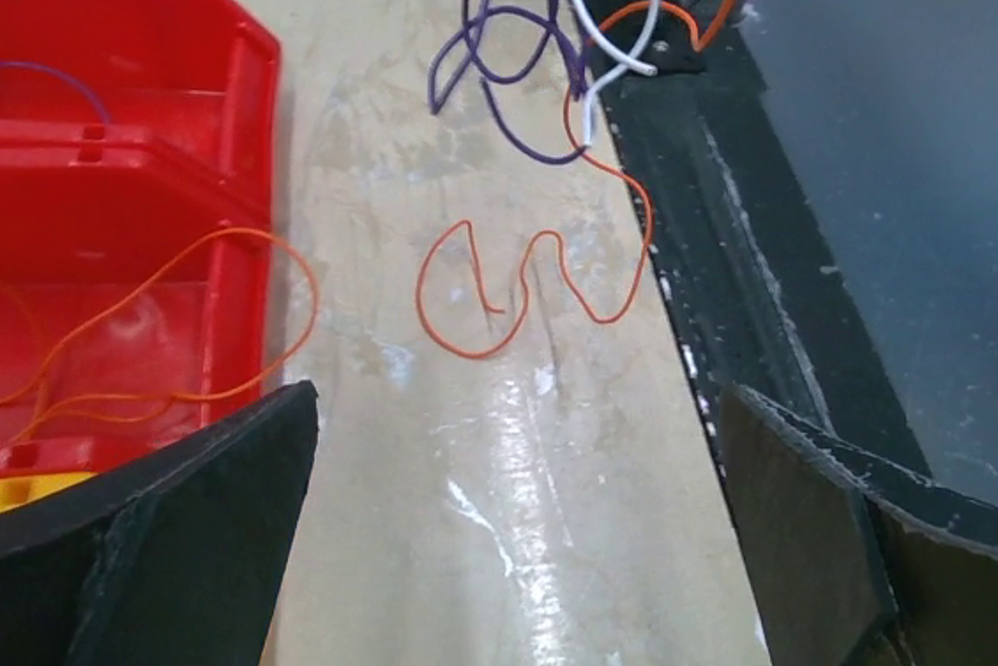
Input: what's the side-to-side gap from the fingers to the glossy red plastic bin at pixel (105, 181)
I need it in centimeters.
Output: Left by 15.5 centimetres
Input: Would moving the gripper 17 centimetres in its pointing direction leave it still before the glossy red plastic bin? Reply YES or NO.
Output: NO
